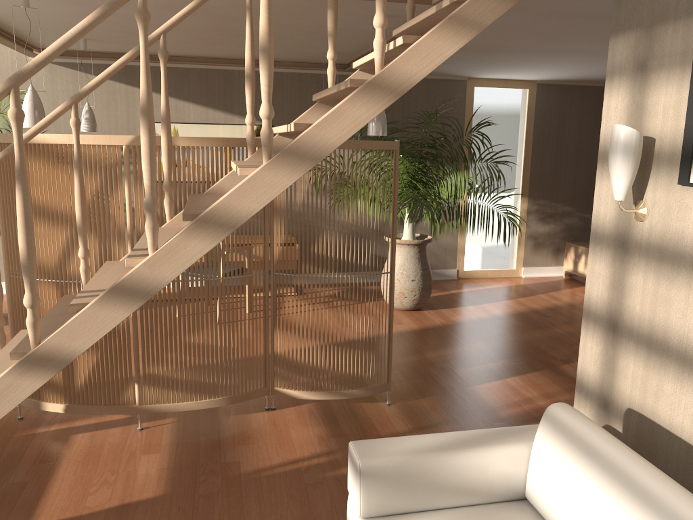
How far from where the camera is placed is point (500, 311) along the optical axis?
19.8 ft

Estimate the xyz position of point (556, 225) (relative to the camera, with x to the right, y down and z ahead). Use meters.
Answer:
(2.66, -0.43, 7.61)

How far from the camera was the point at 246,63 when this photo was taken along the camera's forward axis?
3022mm

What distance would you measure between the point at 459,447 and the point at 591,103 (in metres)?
6.43

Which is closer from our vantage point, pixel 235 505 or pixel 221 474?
pixel 235 505

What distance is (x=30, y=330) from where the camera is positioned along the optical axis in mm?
2147

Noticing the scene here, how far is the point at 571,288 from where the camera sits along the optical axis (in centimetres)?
707

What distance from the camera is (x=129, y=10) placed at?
160 inches

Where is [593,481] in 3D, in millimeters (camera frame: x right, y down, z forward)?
(745, 666, 1808)

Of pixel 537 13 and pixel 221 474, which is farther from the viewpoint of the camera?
pixel 537 13

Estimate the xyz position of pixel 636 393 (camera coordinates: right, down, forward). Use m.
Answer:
(1.11, 0.51, 2.30)

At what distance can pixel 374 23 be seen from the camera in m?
2.22

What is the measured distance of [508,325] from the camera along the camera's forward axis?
18.2 ft

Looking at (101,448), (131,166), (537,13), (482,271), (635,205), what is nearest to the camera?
(635,205)

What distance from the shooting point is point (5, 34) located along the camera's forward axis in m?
5.04

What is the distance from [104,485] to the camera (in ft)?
9.40

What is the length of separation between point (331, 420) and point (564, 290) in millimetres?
4333

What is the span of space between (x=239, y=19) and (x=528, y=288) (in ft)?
14.7

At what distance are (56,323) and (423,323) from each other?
11.8 ft

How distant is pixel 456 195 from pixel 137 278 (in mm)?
4206

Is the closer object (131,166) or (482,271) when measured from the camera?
(131,166)

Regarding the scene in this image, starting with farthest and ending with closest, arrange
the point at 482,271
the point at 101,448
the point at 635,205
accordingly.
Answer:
the point at 482,271, the point at 101,448, the point at 635,205

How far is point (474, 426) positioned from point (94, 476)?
2082 millimetres
